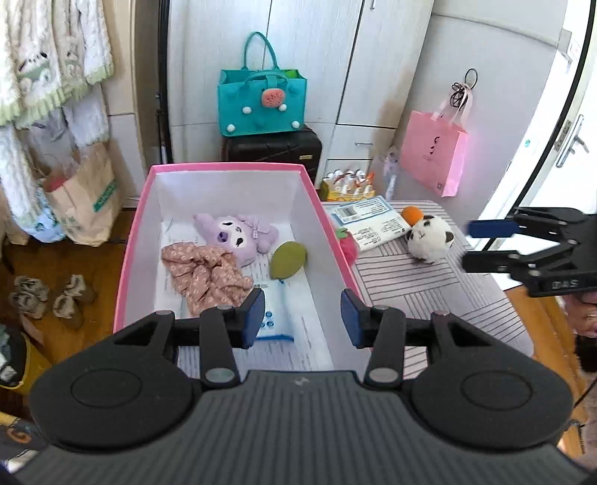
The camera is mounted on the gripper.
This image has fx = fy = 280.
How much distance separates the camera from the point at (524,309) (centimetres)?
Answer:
Depth: 117.1 centimetres.
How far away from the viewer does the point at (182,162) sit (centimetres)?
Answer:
I'd estimate 103.2 centimetres.
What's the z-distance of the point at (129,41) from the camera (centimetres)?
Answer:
69.5 centimetres, roughly.
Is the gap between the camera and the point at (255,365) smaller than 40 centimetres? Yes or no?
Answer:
yes
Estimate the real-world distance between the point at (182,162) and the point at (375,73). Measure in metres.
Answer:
Roughly 0.873 metres in a straight line.
